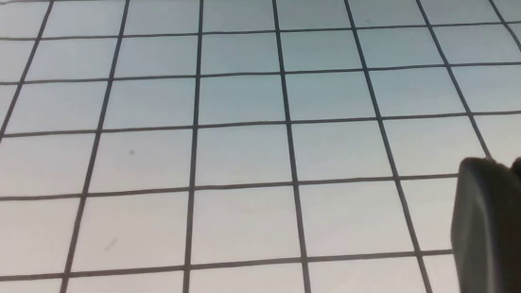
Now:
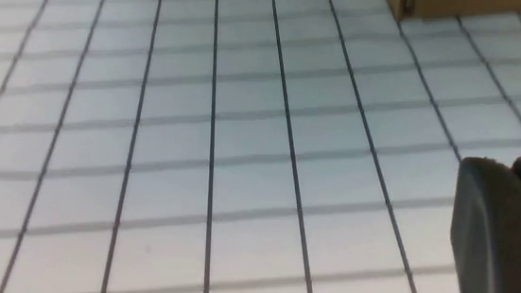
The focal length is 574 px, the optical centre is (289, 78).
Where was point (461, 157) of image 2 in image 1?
[456, 78]
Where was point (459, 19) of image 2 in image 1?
out of view
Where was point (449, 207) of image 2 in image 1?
[442, 125]
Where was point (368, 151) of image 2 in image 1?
[361, 71]
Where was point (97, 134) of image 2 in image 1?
[81, 50]
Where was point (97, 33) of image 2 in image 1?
out of view
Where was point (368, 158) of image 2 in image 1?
[360, 78]
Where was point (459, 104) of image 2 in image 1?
[455, 28]
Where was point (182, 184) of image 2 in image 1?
[168, 100]
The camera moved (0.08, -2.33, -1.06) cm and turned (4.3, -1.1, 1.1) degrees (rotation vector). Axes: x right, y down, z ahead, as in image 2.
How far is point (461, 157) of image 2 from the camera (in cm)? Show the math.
Same point in image 1: (456, 78)
Lens distortion: small
Corrected for the turn = (456, 78) rotated by (-4.3, 1.1, -1.1) degrees = (469, 118)
Parallax in y = 118 - 157 = -39 px
Pixels from centre = 118 - 78 = 40 px
Depth = (focal length * move down - pixels from centre * move ahead) / parallax = (574 * (-2.33) - 40 * (-1.06)) / (-39) = (-1337.42 - (-42.4)) / (-39) = -1295.02 / (-39) = 33.2 cm
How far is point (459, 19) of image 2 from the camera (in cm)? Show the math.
Same point in image 1: out of view, so can't triangulate
Depth by eye ≈ 45.1 cm
